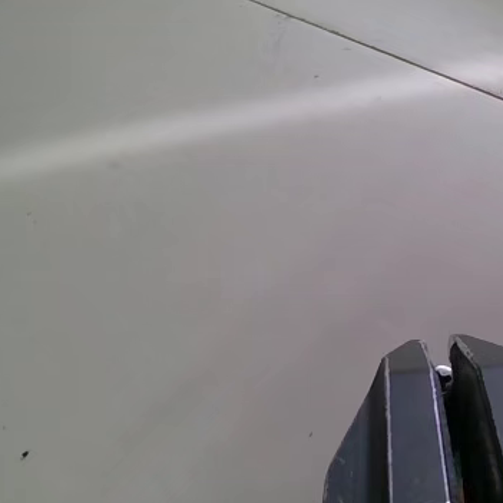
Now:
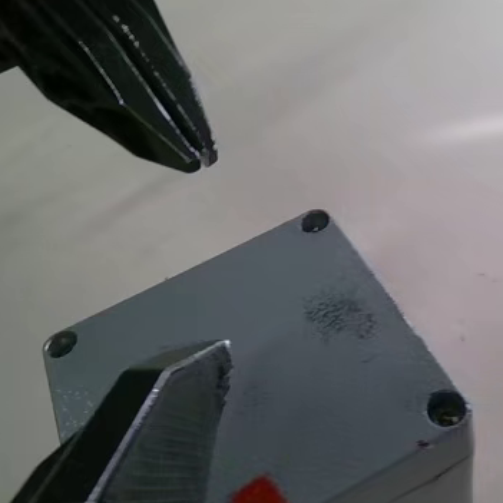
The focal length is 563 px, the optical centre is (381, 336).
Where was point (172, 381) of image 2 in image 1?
on the gripper
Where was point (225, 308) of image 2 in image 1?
out of view
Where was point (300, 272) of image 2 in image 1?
out of view
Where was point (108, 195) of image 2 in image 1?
out of view
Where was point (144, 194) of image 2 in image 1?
out of view
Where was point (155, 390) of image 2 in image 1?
on the gripper
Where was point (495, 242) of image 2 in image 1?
out of view
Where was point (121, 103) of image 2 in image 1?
moved
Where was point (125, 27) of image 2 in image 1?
out of view
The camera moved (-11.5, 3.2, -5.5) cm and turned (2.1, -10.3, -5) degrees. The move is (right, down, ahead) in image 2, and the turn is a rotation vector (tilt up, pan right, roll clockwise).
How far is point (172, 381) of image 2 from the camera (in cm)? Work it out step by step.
Match in image 1: it moves with the camera, so can't triangulate
Estimated depth ≈ 8.0 cm
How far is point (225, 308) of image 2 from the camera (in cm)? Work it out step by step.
Match in image 1: out of view, so can't triangulate
Estimated depth ≈ 12.9 cm
